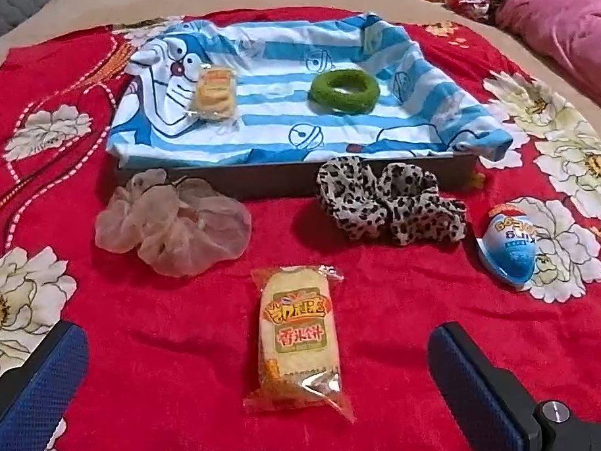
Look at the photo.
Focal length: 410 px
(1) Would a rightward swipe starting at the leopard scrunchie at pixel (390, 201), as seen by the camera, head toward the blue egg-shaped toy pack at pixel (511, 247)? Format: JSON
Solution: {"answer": "yes"}
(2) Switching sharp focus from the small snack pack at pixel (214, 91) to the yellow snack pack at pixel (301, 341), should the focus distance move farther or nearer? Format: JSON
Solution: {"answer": "nearer"}
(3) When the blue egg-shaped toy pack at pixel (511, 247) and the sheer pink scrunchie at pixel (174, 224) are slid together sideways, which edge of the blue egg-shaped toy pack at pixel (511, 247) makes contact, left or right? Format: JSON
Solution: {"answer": "left"}
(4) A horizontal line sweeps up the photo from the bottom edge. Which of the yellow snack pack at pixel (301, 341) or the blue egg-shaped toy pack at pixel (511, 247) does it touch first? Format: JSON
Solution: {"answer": "the yellow snack pack"}
